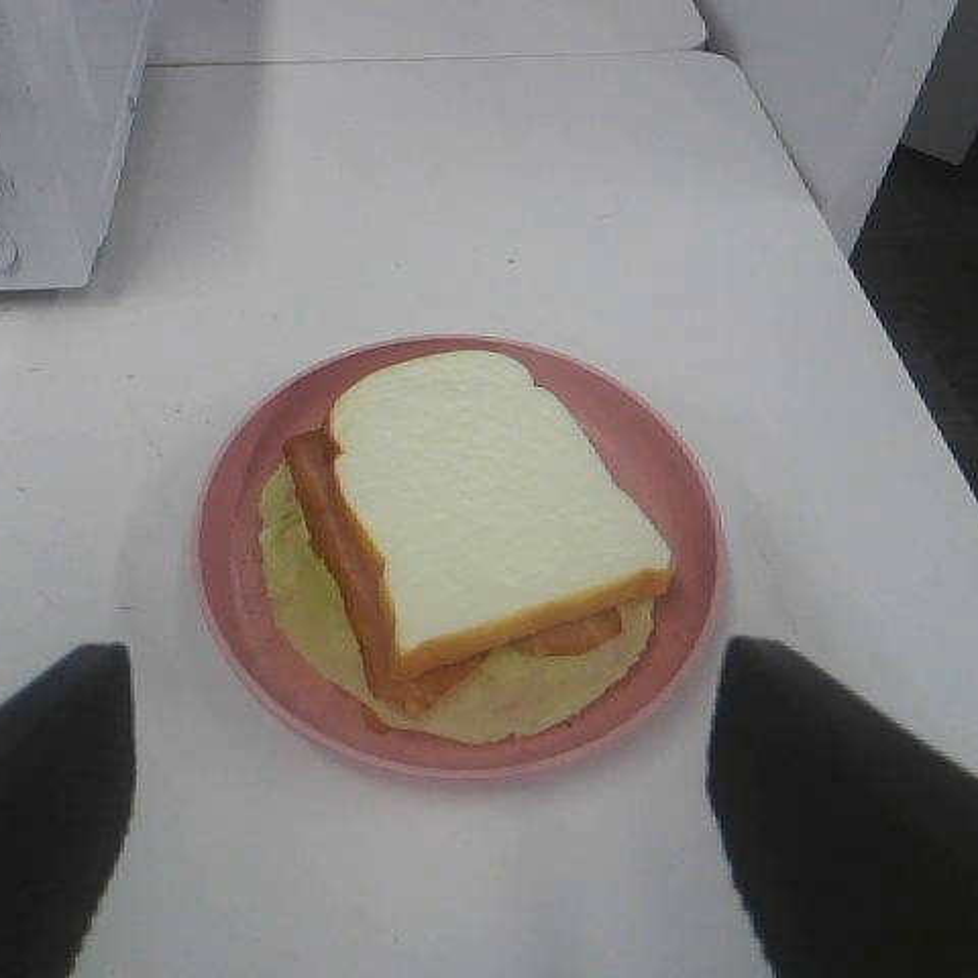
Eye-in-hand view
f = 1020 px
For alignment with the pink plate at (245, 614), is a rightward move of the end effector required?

No.

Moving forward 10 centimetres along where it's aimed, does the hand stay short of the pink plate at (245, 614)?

Yes.

